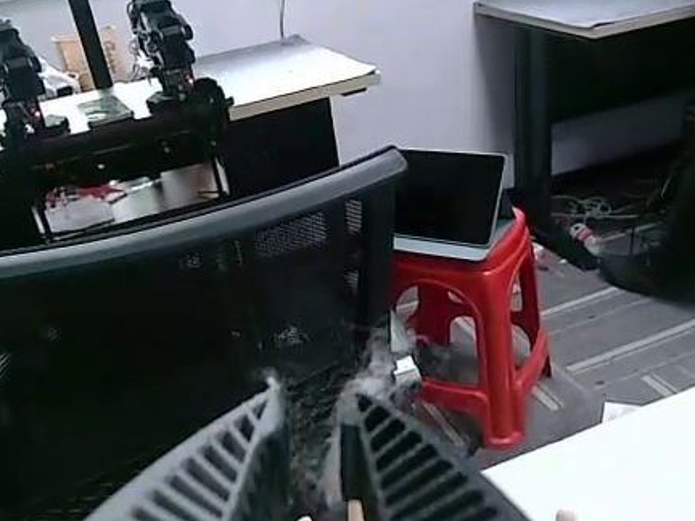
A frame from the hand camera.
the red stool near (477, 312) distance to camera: 55.0in.
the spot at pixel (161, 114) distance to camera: 41.8in.
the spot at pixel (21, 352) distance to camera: 21.0in.
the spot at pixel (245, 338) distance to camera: 24.6in.
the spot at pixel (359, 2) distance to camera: 78.3in.
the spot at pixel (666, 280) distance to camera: 73.7in.
